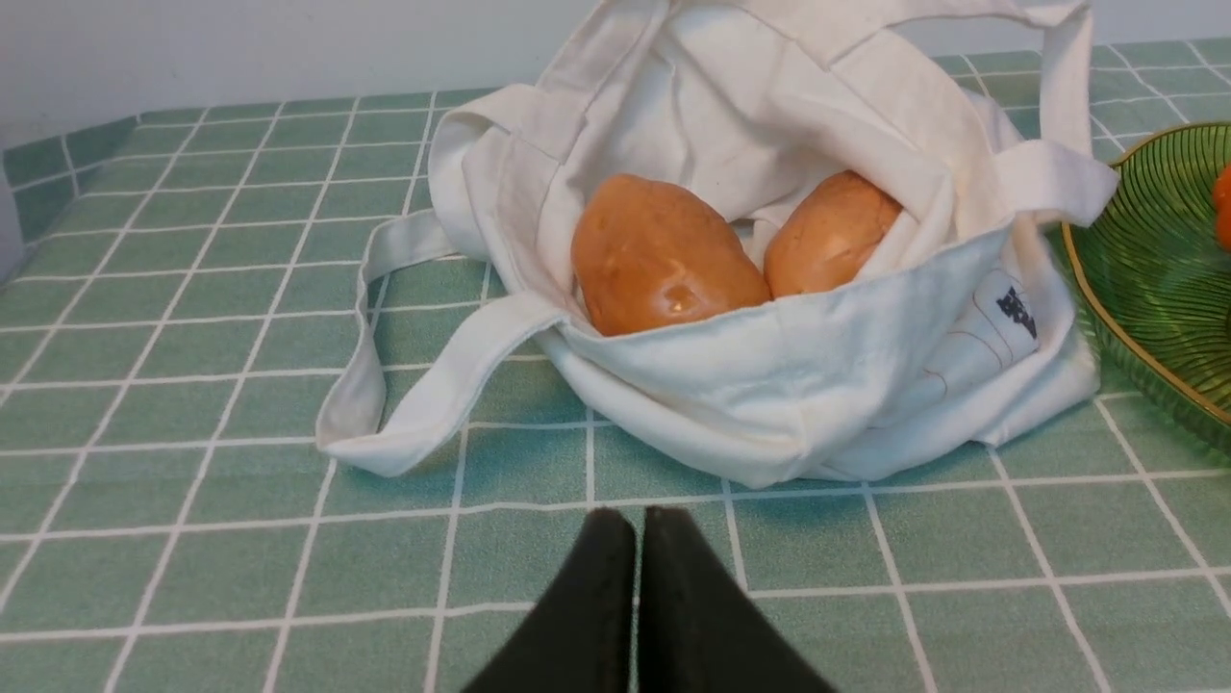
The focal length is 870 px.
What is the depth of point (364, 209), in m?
0.45
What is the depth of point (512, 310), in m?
0.28
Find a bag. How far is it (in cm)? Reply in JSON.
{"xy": [818, 385], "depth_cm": 25.1}
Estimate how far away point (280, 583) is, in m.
0.28
